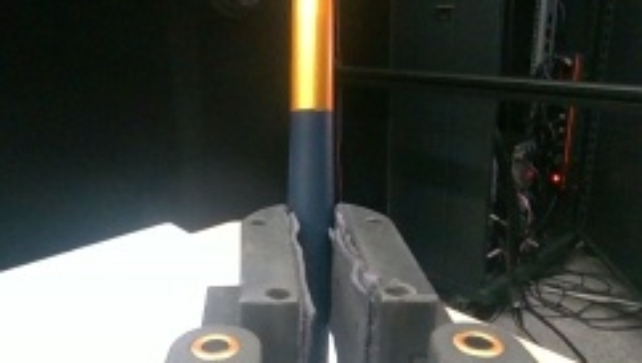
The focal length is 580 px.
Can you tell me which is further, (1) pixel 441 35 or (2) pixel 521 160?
(2) pixel 521 160

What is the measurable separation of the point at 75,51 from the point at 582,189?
63.35 inches

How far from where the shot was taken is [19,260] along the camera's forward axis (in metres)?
1.134

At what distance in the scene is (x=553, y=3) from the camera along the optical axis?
6.104 ft

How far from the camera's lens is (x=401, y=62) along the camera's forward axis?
1.596 metres

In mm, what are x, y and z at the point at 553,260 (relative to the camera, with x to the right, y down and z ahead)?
(745, 261, 1939)

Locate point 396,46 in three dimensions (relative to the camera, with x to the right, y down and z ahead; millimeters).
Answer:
(197, -360, 1598)

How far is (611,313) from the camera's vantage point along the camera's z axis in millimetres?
1720

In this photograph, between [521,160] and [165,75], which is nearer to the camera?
[165,75]

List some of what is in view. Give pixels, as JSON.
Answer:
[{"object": "stick", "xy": [311, 99]}]

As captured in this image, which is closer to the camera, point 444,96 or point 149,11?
point 149,11

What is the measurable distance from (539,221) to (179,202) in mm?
1178

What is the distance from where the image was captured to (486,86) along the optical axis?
3.800 ft

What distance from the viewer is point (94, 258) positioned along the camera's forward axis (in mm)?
584

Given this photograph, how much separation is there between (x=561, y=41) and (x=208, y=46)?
114.7 cm

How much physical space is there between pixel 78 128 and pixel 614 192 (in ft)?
4.956

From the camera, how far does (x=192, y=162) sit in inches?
54.38

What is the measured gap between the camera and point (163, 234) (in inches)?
25.35
